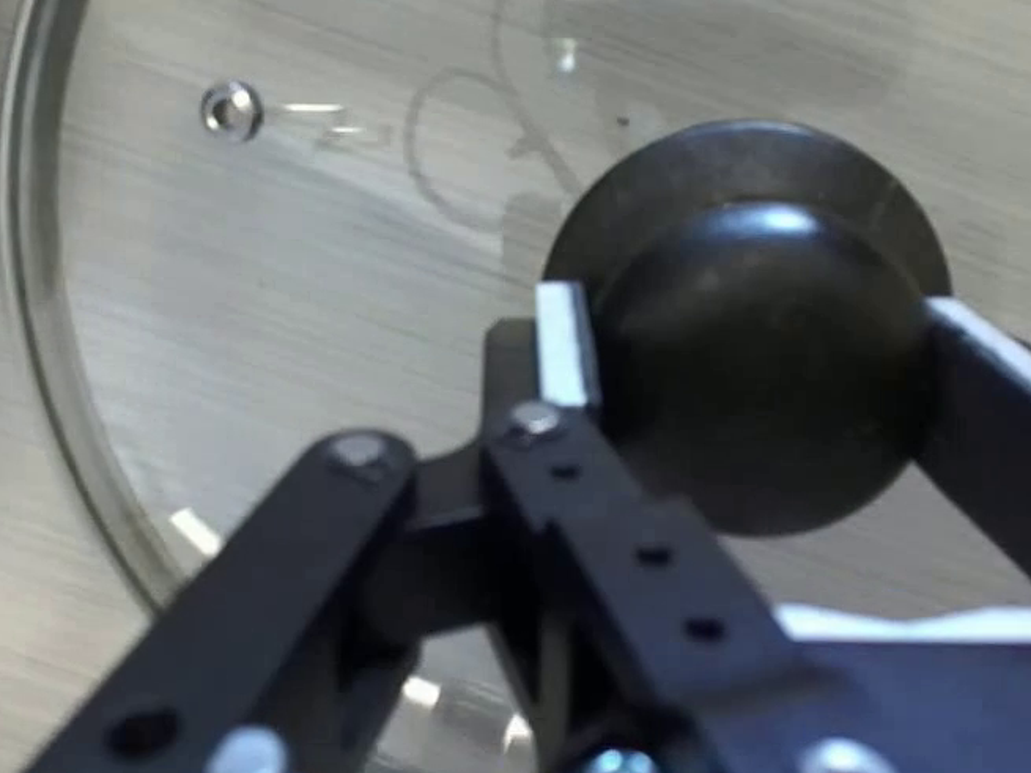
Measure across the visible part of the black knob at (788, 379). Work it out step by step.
Actual span ~ 5.7 cm
Opposite edges: (688, 128), (844, 518)
Apparent span = sqrt((844 - 688)**2 + (518 - 128)**2) = 420 px
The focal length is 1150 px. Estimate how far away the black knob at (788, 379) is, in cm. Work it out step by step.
Depth = focal length * actual span / apparent span = 1150 * 5.7 / 420 = 15.6 cm
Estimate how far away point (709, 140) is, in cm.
16.3
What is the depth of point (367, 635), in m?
0.11
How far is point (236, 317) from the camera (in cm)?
27.8
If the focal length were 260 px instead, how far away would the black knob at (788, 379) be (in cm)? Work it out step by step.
Depth = focal length * actual span / apparent span = 260 * 5.7 / 420 = 3.5 cm
